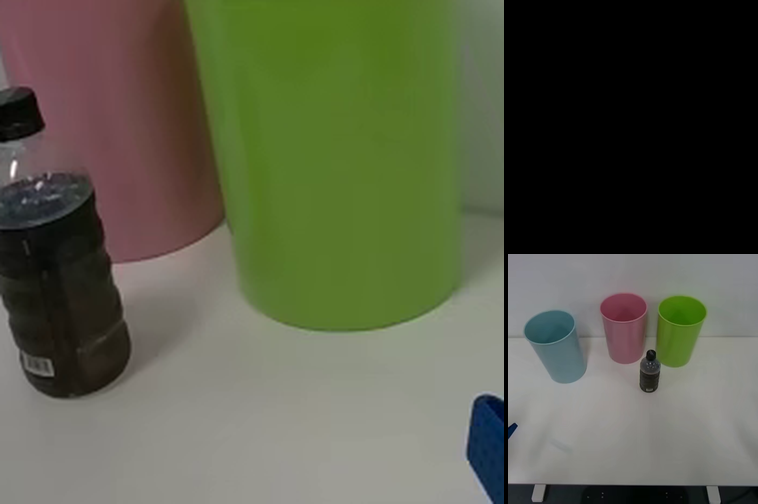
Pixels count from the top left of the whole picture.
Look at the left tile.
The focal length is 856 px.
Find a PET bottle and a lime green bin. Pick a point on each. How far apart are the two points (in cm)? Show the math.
PET bottle: pixel (50, 256), depth ≈ 46.7 cm
Lime green bin: pixel (340, 117), depth ≈ 45.9 cm
Gap across the image ≈ 17.4 cm
Depth gap = 46.7 - 45.9 = 0.8 cm
Total distance = √(gap across the image² + depth gap²) = √(17.4² + 0.8²) = 17.4 cm
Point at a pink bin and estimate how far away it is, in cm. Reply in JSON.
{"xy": [109, 89], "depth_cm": 59.0}
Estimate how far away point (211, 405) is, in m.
0.48
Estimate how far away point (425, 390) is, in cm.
45.9
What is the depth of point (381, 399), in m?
0.46
